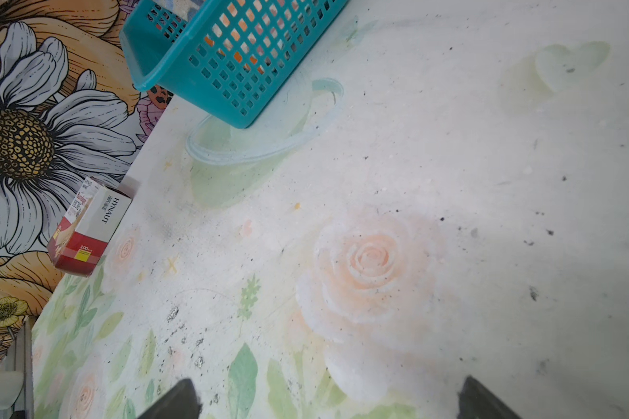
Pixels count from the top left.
Where is the teal basket near (222, 60) left-right relative to the gripper fingers, and how far? No need to be exact. Spell it out.
ten centimetres to the left
How far away along the pointing direction is the teal basket near (222, 60) from the gripper fingertips? No need to be exact. Spell it out.
twenty-four centimetres
Up or down, going by the wrist camera, to point the end effector at the teal basket near (222, 60)?
up
